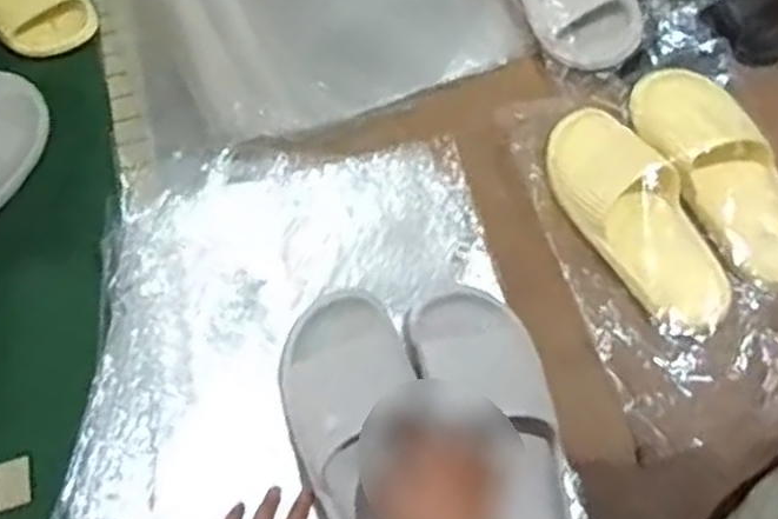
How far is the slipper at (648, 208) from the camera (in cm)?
81.1
